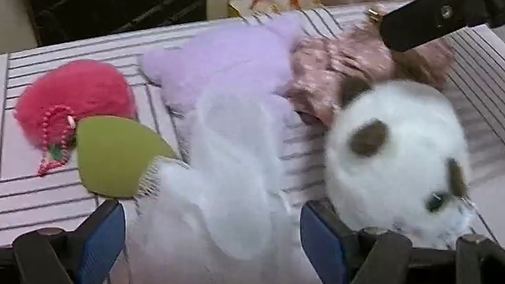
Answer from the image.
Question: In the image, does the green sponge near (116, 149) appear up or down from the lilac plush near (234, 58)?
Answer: down

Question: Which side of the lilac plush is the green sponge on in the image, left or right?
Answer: left

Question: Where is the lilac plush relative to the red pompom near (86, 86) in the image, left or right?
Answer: right

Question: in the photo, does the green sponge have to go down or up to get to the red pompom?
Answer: up

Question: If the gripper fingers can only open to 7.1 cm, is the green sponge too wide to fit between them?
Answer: nope

